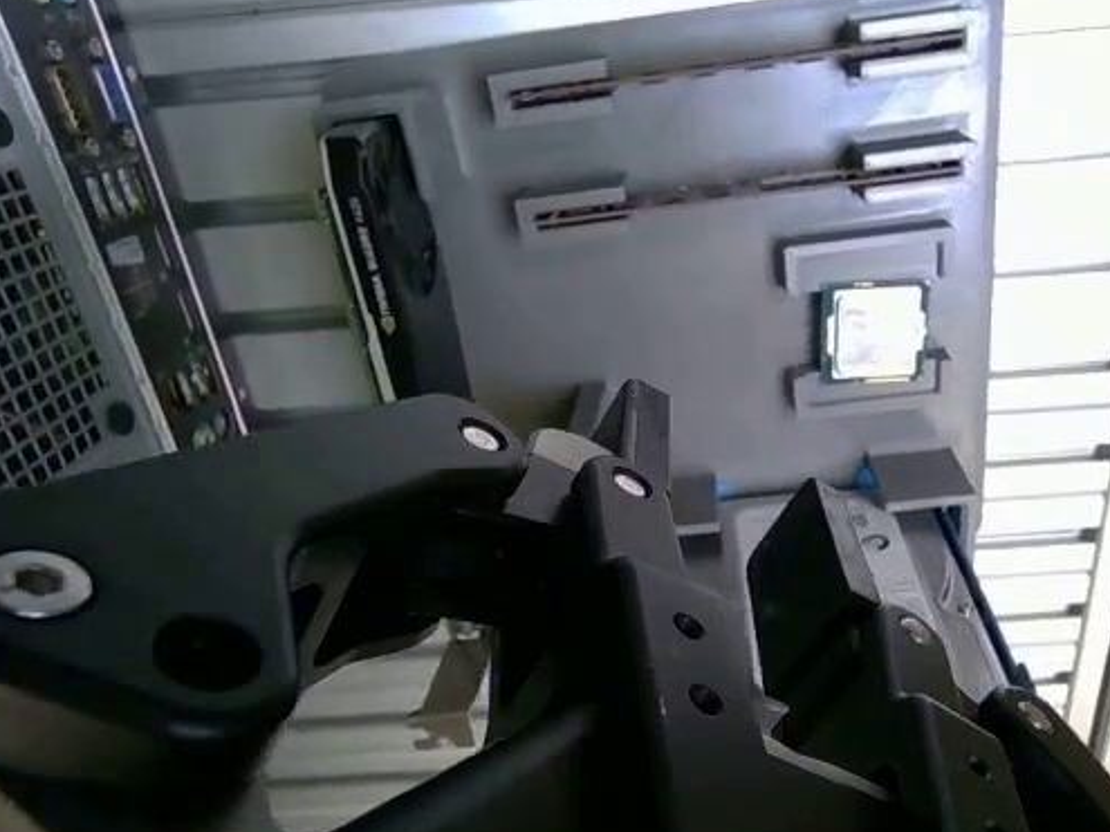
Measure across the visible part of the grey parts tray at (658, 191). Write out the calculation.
True size ≈ 17.0 cm
Opposite edges: (655, 18), (721, 496)
Apparent size = √((721 - 655)² + (496 - 18)²) = 483 px
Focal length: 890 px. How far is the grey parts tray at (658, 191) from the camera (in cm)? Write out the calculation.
Depth = focal length × true size / apparent size = 890 × 17.0 / 483 = 31.3 cm
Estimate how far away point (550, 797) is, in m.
0.071
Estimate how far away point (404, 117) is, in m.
0.255
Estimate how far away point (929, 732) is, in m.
0.093
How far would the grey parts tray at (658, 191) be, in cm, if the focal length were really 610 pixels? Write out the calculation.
Depth = focal length × true size / apparent size = 610 × 17.0 / 483 = 21.5 cm
